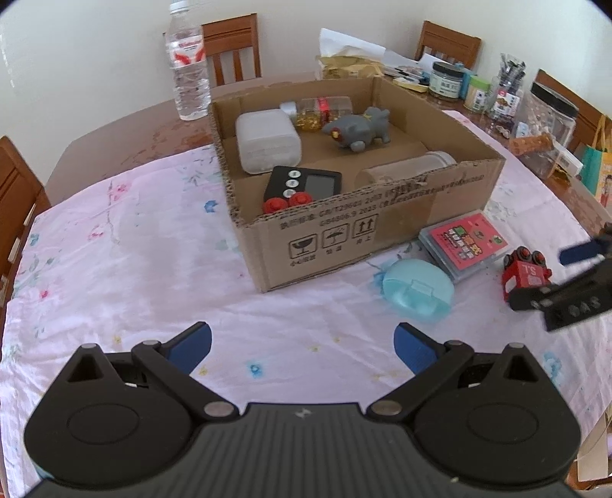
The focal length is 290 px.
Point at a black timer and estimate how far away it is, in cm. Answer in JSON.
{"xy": [321, 184], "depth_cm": 26.2}
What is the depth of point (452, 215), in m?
0.239
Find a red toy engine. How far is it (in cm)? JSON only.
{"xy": [526, 268], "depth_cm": 19.4}
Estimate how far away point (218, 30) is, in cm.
83.5
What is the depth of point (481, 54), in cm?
86.0
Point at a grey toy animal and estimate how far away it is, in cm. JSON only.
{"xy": [355, 132], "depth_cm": 28.3}
